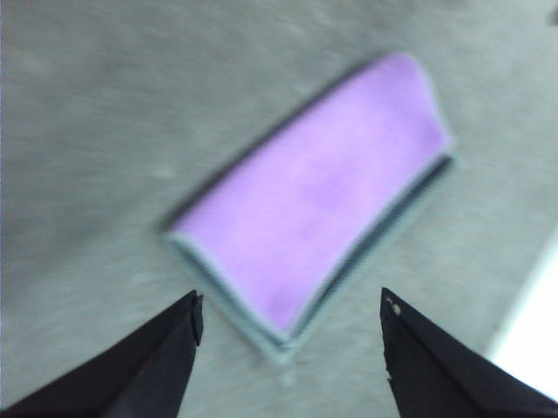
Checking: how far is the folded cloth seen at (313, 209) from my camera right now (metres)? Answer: 0.290
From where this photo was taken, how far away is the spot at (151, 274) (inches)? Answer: 9.7
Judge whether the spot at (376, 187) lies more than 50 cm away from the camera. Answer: No.
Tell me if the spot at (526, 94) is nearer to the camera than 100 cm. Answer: Yes.
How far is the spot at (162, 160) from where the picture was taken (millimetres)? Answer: 255
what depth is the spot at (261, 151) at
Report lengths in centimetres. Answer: 28.2
